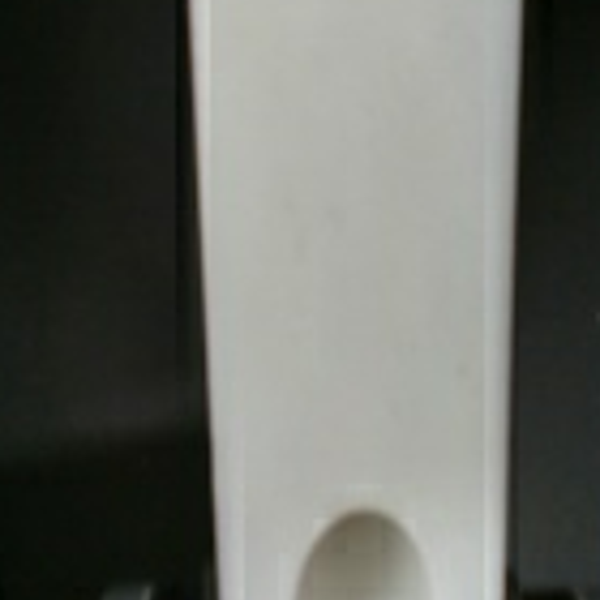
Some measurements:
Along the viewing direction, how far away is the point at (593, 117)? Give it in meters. approx. 0.10 meters
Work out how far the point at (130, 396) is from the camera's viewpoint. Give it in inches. approx. 4 inches
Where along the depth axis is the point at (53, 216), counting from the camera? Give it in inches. approx. 4 inches
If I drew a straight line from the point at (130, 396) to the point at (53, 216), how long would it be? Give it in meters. approx. 0.02 meters
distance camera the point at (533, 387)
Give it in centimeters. approx. 11 centimeters
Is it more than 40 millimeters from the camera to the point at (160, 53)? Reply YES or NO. YES
